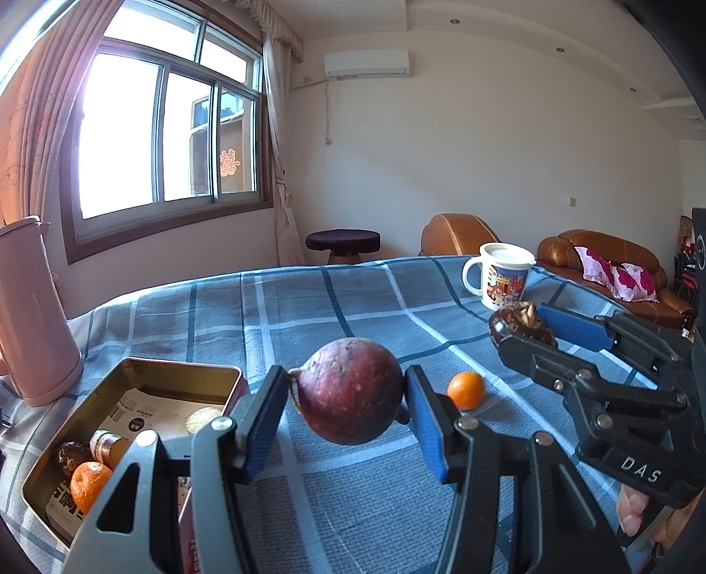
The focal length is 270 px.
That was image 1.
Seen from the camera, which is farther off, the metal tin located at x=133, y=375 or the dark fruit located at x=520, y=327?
It's the metal tin.
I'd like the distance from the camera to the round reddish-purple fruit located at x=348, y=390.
Roughly 10.2 cm.
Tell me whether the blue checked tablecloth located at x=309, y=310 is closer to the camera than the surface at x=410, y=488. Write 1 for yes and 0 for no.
0
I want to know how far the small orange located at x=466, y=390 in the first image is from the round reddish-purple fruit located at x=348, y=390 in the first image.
Looks like 15.2 cm.
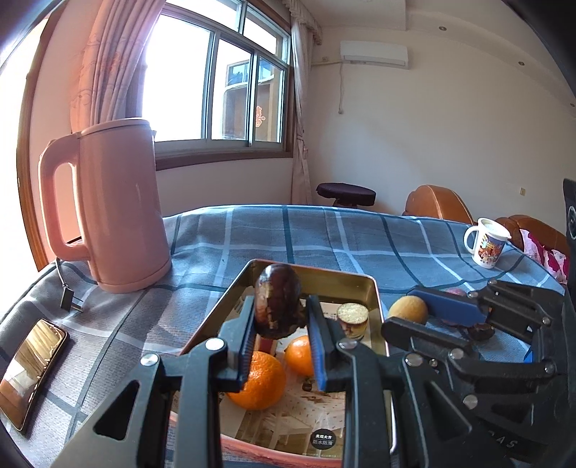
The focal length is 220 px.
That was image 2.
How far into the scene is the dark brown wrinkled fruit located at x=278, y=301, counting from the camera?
About 9.7 cm.
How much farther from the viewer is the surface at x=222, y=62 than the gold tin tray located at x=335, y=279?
Around 89.8 cm, I think.
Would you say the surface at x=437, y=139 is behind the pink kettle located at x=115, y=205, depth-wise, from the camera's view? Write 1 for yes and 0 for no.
1
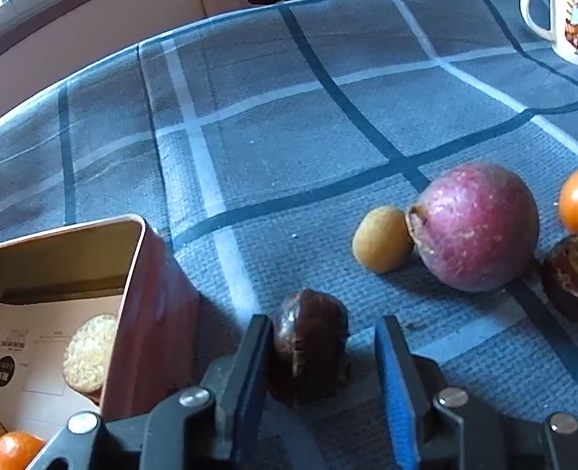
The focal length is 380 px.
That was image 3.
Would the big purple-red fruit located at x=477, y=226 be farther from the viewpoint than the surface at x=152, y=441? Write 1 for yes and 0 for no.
1
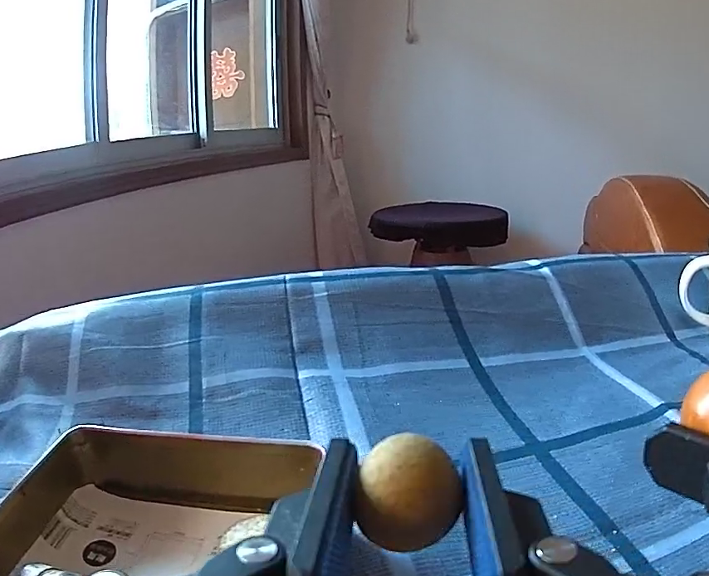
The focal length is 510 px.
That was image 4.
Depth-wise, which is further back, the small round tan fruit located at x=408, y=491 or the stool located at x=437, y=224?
The stool sits farther back.
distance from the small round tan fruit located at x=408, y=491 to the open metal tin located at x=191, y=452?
Estimated: 17.2 cm.
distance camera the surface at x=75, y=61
Around 120.8 cm.
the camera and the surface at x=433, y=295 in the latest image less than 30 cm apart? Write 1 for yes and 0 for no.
0
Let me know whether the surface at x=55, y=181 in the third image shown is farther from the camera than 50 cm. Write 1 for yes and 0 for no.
0
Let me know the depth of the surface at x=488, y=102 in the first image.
174.3 cm from the camera.
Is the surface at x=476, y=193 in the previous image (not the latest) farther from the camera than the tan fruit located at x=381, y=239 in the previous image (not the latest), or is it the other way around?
It would be the tan fruit located at x=381, y=239 in the previous image (not the latest).
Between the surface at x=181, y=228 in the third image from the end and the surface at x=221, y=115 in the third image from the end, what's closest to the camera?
Closer: the surface at x=181, y=228 in the third image from the end
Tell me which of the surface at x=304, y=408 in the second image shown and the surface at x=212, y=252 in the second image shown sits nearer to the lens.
The nearer one is the surface at x=304, y=408 in the second image shown.
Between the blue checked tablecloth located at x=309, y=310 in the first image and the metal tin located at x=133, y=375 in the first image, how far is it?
They're about 24.5 cm apart.
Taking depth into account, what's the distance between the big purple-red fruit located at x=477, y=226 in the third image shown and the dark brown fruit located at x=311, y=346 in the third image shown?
Estimated: 6.6 cm.
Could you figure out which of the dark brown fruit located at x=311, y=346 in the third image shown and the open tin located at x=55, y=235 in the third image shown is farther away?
The open tin is the more distant one.
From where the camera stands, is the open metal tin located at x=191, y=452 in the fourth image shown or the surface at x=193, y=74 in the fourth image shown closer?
The closer one is the open metal tin located at x=191, y=452 in the fourth image shown.
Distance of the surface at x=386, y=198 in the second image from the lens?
It's roughly 230.8 cm from the lens.
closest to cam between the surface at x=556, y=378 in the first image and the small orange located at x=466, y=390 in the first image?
The nearer one is the surface at x=556, y=378 in the first image.
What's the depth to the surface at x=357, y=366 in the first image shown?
Maybe 10.7 cm.
